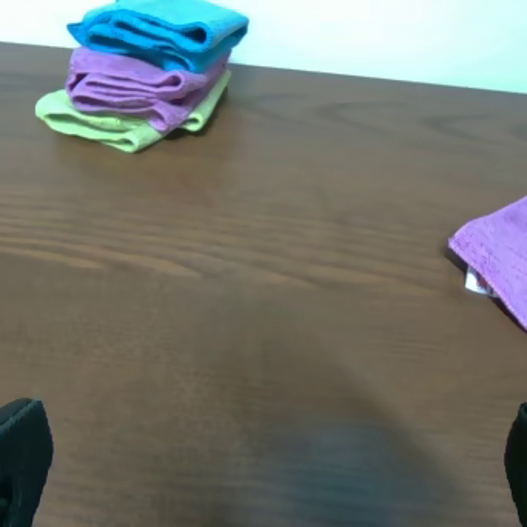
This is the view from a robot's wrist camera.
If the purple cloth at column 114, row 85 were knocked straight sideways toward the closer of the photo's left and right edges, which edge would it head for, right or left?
left
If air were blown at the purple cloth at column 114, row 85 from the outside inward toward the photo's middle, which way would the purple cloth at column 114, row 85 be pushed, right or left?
right
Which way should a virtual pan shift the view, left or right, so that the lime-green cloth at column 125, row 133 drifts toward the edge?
right
